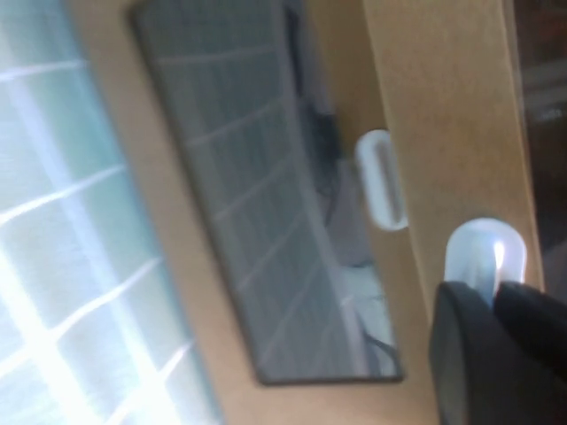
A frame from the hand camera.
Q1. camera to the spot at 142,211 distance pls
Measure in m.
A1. 0.268 m.

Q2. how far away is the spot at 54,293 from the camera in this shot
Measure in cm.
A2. 22.0 cm.

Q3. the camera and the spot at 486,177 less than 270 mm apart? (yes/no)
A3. Yes.

